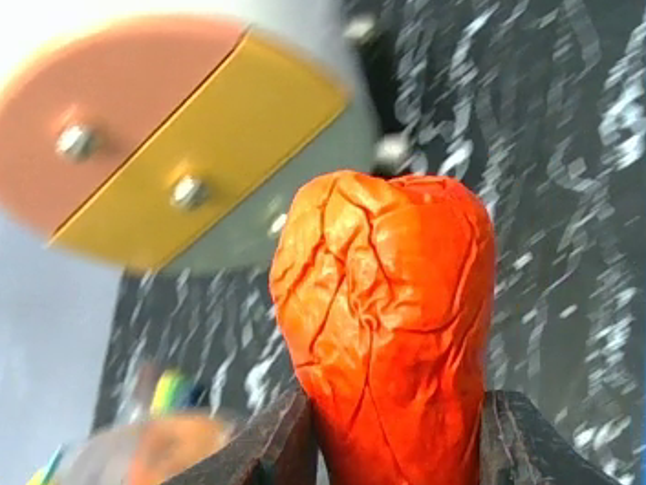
Operator: From the wrinkled orange-red toy pepper at column 385, row 286, how far is point column 48, row 381?
Options: 433 mm | 777 mm | 1392 mm | 242 mm
Robot: 777 mm
Operator: From point column 427, row 258, how far is point column 43, row 332?
Options: 775 mm | 424 mm
Robot: 775 mm
Operator: From point column 529, row 330, how far is point column 551, row 403?
Options: 92 mm | 25 mm | 48 mm | 13 mm
Robot: 48 mm
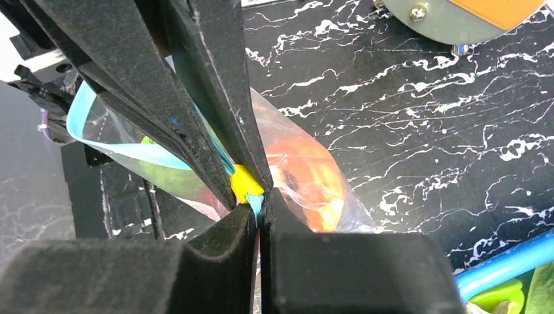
Operator: From the slider at column 245, row 182, how far is point column 73, row 223?
Options: 98 mm | 937 mm | 442 mm | 209 mm
Robot: 442 mm
Operator: From point column 256, row 75, how far is point column 121, row 174?
Options: 269 mm | 523 mm
Robot: 269 mm
Operator: From point column 264, row 93, how far is point column 415, row 165?
Options: 257 mm | 486 mm | 135 mm | 71 mm
Robot: 257 mm
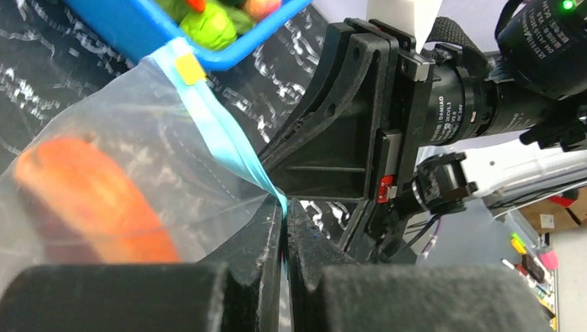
Operator: From point column 313, row 206, how far is point column 455, row 70?
Options: 181 mm | 98 mm | 332 mm
Robot: 332 mm
Operator: From point column 392, row 202, how far is point column 9, row 41?
Options: 1861 mm | 553 mm | 1241 mm | 828 mm
Robot: 553 mm
Operator: From point column 414, row 254, how far is point column 457, row 183?
Options: 82 mm | 167 mm | 41 mm
Robot: 167 mm
